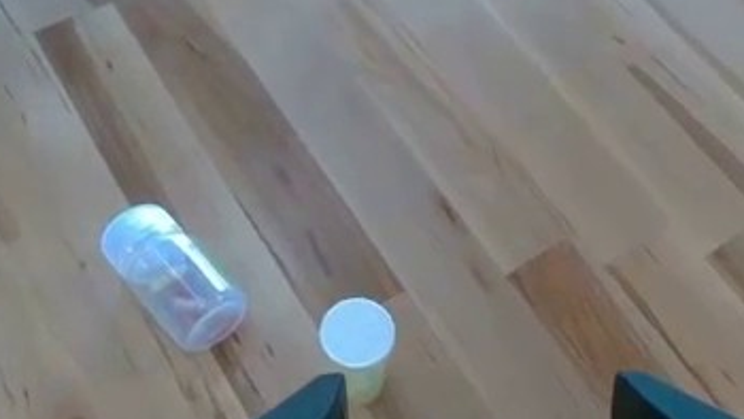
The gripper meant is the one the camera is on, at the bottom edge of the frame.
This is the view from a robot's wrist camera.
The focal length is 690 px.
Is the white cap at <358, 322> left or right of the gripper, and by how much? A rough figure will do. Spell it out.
Left by three centimetres
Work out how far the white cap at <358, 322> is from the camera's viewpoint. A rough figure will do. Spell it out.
Twenty-five centimetres
